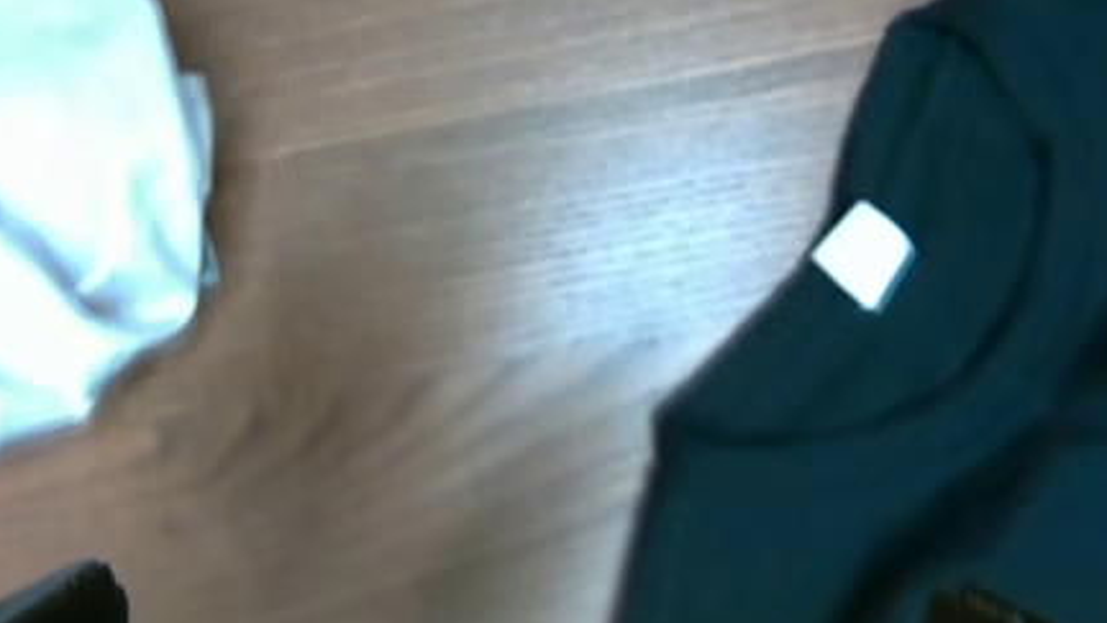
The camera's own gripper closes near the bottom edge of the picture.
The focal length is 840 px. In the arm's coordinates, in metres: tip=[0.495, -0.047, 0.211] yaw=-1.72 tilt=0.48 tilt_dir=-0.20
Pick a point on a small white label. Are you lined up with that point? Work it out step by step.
Small white label: pixel (864, 252)
Spot straight below the gripper: (511, 421)
Offset right in the image ≈ 0.131 m
Offset up in the image ≈ 0.063 m
Image right, in the arm's axes = (cos(yaw), sin(yaw)) = (cos(-1.72), sin(-1.72)) = (-0.149, -0.989)
Image up, in the arm's axes = (-sin(yaw), cos(yaw)) = (0.989, -0.149)
Move = offset right · image right + offset up · image up = 0.131 · (-0.149, -0.989) + 0.063 · (0.989, -0.149) = (0.043, -0.139) m
Target = tip + move = (0.495, -0.047) + (0.043, -0.139) = (0.538, -0.186) m
Length of the move = √(0.043² + (-0.139)²) = 0.145 m
Lined up (within 0.02 m)? 0.145 ≥ 0.02, so no
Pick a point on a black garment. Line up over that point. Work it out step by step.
Black garment: pixel (1051, 437)
Spot straight below the gripper: (511, 421)
Offset right in the image ≈ 0.203 m
Offset up in the image ≈ -0.005 m
Image right, in the arm's axes = (cos(yaw), sin(yaw)) = (cos(-1.72), sin(-1.72)) = (-0.149, -0.989)
Image up, in the arm's axes = (-sin(yaw), cos(yaw)) = (0.989, -0.149)
Move = offset right · image right + offset up · image up = 0.203 · (-0.149, -0.989) + (-0.005) · (0.989, -0.149) = (-0.035, -0.200) m
Target = tip + move = (0.495, -0.047) + (-0.035, -0.200) = (0.460, -0.247) m
Length of the move = √((-0.035)² + (-0.200)²) = 0.203 m
Lined up before moving (within 0.02 m)? 0.203 ≥ 0.02, so no
